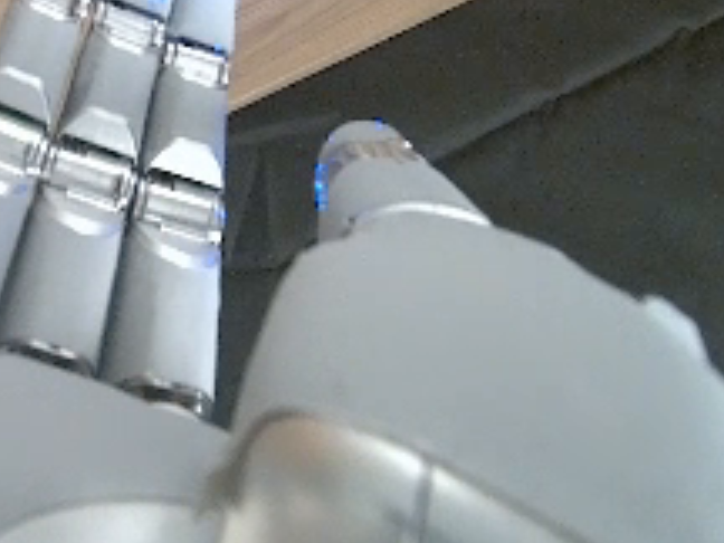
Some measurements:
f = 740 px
pixel column 82, row 118–pixel column 564, row 149 distance (m) = 0.450
shallower of pixel column 38, row 216 and pixel column 564, row 149 = pixel column 38, row 216
distance camera to pixel column 139, row 105 (m) = 0.113
camera-nearest of pixel column 702, row 8 and pixel column 175, row 11 = pixel column 175, row 11
farther one between pixel column 82, row 118 and pixel column 618, row 276 = pixel column 618, row 276
point-to-point distance pixel column 38, row 216–pixel column 618, row 276 (m) = 0.453
